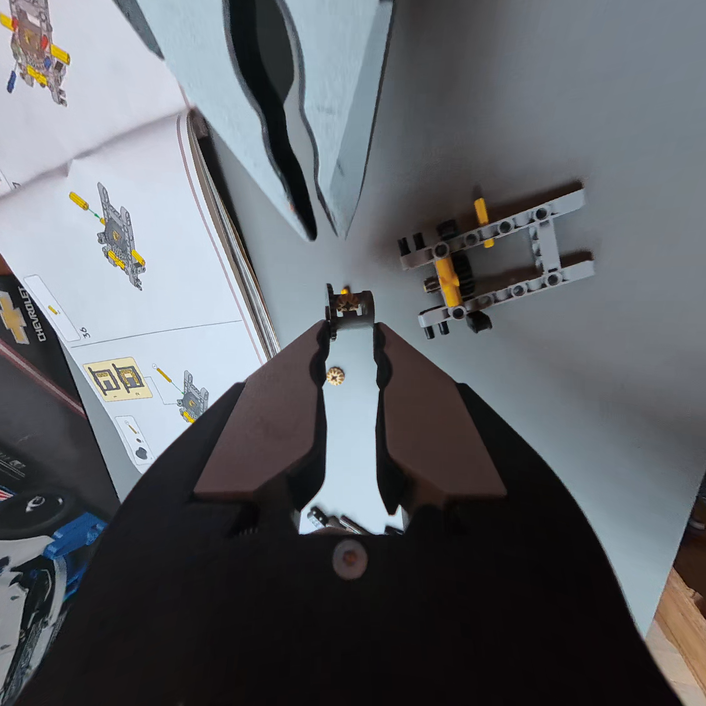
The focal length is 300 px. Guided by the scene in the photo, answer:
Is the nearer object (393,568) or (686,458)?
(393,568)

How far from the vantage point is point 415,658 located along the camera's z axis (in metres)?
0.040

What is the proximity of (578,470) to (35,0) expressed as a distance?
0.423 metres

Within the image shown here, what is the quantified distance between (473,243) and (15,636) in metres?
0.474

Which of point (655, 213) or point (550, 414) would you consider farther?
point (550, 414)

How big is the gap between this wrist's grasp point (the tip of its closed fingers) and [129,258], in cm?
17.3

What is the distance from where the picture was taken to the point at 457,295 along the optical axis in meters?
0.148

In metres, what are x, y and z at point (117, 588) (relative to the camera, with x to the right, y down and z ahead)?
(-0.040, 0.039, 0.050)

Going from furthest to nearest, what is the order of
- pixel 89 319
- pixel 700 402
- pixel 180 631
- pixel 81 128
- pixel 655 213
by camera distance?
pixel 89 319 > pixel 81 128 > pixel 700 402 > pixel 655 213 > pixel 180 631

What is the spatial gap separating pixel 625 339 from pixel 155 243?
285 millimetres

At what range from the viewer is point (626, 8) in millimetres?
117

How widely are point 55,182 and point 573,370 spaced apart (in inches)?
13.57

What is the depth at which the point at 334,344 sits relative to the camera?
20.2 centimetres

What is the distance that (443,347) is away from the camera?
18.3cm

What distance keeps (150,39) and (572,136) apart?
164mm

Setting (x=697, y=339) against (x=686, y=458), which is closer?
(x=697, y=339)

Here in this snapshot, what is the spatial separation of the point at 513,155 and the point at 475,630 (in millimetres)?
178

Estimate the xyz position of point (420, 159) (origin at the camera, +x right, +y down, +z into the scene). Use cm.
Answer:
(3.5, -9.9, 15.2)

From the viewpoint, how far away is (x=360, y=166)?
97 millimetres

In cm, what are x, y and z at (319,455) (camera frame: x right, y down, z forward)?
(-0.8, 2.6, 7.4)

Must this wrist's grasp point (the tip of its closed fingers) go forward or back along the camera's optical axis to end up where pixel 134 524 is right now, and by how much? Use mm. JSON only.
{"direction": "back", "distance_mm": 94}

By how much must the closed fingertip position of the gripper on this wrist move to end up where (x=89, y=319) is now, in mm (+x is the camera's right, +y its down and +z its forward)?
(-212, -12, 87)

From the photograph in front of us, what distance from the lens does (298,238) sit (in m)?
0.182

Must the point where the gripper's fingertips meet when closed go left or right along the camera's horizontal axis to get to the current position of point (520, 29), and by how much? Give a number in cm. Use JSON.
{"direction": "right", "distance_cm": 7.2}

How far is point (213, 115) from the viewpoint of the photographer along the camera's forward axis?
0.090 m

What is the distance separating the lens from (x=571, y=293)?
15.6cm

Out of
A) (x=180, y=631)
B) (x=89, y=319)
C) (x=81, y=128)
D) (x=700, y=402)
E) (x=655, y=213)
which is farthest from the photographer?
(x=89, y=319)
